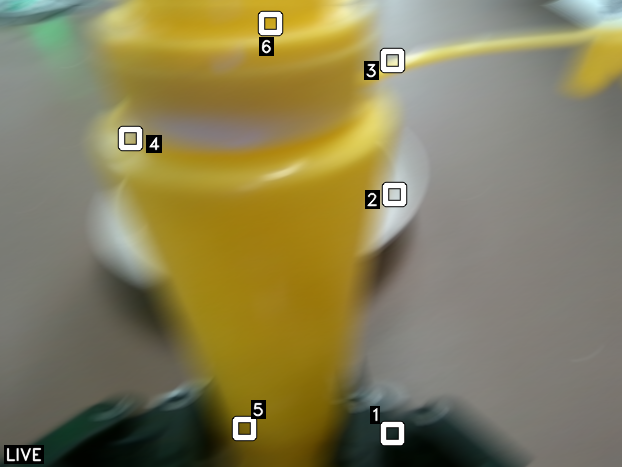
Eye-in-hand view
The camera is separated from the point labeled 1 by 10.7 cm.
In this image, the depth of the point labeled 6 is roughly 6.2 cm.
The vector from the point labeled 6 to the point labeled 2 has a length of 18.9 cm.
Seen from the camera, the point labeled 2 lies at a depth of 24.1 cm.
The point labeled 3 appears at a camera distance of 45.5 cm.
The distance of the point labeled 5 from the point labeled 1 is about 4.3 cm.
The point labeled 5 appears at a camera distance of 10.9 cm.
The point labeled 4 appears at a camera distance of 6.8 cm.
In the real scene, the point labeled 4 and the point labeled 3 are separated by 45.1 cm, point to point.
